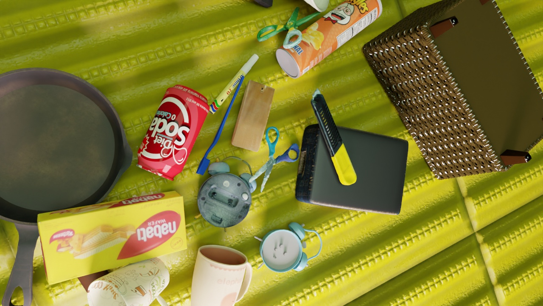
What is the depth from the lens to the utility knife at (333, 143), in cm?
65.5
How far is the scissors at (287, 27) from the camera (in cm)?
68.9
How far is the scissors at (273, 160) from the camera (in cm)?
68.4
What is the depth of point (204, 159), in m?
0.67
